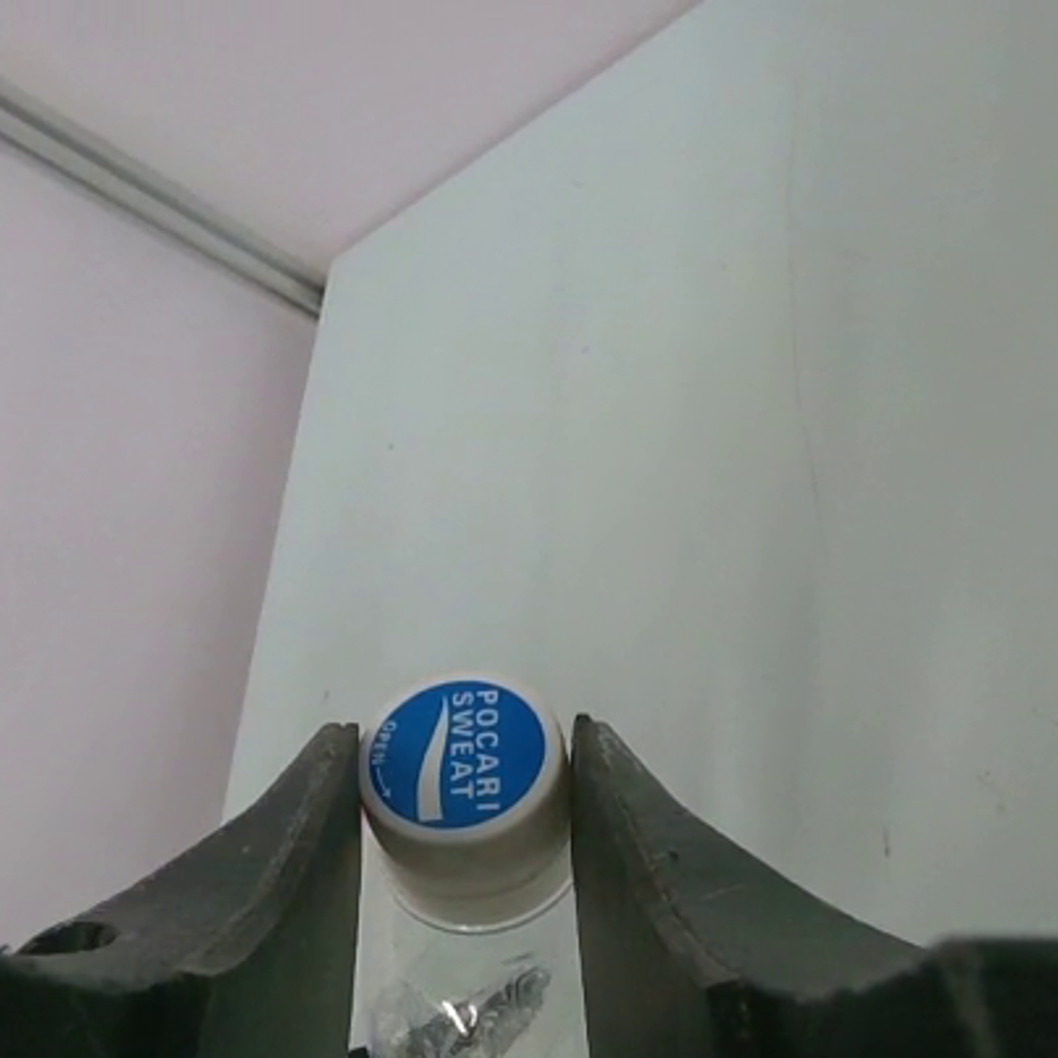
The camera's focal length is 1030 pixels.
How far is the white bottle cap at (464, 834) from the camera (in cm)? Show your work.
Actual span ≈ 3.5 cm
Endpoints: (460, 674), (467, 928)
Apparent span = √((467 − 460)² + (928 − 674)²) = 254 px
Depth = focal length × actual span ÷ apparent span = 1030 × 3.5 ÷ 254 = 14.2 cm
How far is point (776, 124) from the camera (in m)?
0.493
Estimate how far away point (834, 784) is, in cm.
37.2
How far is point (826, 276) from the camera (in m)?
0.443
